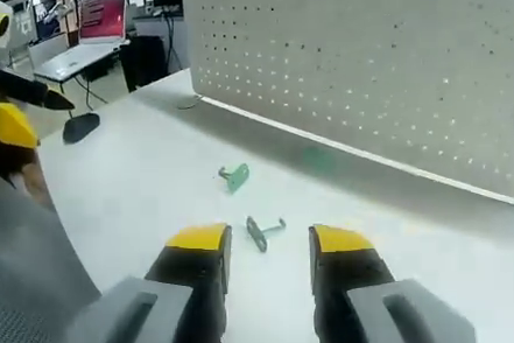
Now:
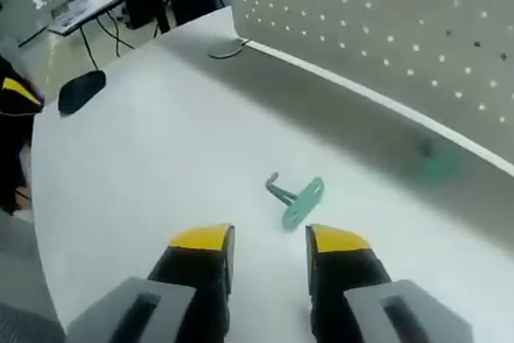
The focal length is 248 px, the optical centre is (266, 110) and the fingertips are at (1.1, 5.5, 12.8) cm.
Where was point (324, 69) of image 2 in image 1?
[265, 118]
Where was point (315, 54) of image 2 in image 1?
[254, 105]
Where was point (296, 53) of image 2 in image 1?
[242, 106]
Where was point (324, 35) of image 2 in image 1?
[268, 94]
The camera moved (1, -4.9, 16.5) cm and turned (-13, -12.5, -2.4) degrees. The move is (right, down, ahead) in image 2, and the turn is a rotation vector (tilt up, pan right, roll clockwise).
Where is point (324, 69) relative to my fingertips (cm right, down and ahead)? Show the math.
Match in image 1: (265, 118)
Lens distortion: too large to triangulate
Depth ≈ 28.3 cm
Right of the camera ≈ 6.8 cm
Down from the camera ≈ -4.9 cm
Offset = (right, down, depth) − fingertips = (6.8, -4.9, 28.3) − (1.1, 5.5, 12.8) = (5.7, -10.4, 15.5) cm
Between the fingers? no
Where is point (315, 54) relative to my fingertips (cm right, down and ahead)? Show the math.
Match in image 1: (254, 105)
Lens distortion: small
With the camera's turn undone = (254, 105) rotated by (13, 12.5, 2.4) degrees = (311, 47)
Disparity in y = 47 − 54 = -7 px, too small to triangulate
Depth ≈ 28.1 cm
Right of the camera ≈ 5.7 cm
Down from the camera ≈ -6.6 cm
Offset = (right, down, depth) − fingertips = (5.7, -6.6, 28.1) − (1.1, 5.5, 12.8) = (4.6, -12.1, 15.3) cm
Between the fingers? no
